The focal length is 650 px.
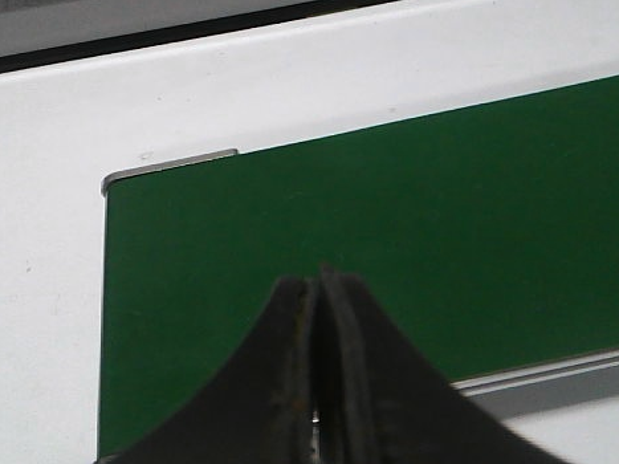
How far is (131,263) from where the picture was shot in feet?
1.128

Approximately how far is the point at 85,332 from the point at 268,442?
364mm

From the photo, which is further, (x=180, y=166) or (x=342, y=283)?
(x=180, y=166)

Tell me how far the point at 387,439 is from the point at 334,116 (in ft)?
1.370

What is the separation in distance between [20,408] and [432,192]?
25.9 centimetres

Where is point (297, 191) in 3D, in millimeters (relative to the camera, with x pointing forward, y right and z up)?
(354, -6, 22)

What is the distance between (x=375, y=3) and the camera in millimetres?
536

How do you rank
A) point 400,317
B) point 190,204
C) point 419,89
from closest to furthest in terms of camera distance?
1. point 400,317
2. point 190,204
3. point 419,89

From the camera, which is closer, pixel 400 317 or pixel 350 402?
pixel 350 402

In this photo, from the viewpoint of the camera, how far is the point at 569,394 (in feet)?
1.152

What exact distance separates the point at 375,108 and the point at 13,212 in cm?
26.3

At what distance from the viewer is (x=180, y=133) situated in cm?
47.6

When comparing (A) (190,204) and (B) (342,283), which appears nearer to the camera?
(B) (342,283)

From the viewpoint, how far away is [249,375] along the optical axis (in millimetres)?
79

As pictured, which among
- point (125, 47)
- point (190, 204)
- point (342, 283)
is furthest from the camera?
point (125, 47)

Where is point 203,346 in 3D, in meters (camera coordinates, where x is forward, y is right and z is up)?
(0.315, -0.050, -0.054)

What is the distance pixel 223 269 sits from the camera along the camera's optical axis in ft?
1.100

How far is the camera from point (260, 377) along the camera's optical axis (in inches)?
3.10

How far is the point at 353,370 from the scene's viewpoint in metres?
0.081

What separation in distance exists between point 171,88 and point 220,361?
0.264 metres

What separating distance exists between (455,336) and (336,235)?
0.078 meters

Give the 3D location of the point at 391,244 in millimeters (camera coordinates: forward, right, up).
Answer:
(330, 41, -6)

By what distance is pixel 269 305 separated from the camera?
10.0 centimetres
